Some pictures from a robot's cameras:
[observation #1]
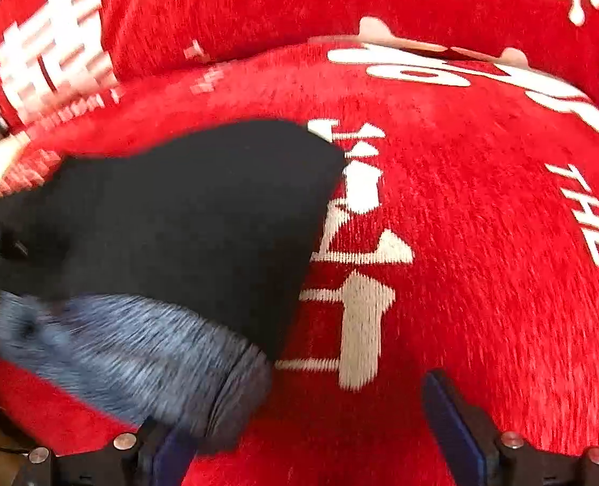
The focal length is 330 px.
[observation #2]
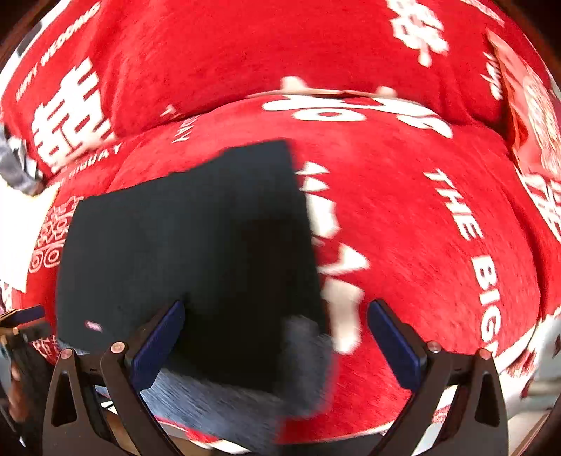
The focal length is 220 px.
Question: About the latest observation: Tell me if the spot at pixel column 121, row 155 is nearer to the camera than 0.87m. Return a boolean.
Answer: true

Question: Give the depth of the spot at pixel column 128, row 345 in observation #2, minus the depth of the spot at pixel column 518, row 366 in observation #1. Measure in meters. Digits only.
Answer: -0.073

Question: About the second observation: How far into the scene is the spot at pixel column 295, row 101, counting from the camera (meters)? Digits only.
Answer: 0.341

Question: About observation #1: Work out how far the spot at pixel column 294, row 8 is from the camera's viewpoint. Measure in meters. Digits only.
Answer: 0.348

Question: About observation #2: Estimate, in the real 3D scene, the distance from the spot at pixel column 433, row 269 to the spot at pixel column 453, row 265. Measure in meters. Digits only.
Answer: 0.028

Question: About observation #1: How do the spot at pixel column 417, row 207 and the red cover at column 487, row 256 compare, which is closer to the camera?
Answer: red cover at column 487, row 256

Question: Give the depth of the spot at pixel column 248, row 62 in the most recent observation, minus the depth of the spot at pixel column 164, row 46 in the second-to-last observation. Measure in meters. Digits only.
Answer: -0.129

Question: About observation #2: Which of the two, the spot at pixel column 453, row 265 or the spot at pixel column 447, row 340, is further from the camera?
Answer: spot at pixel column 453, row 265

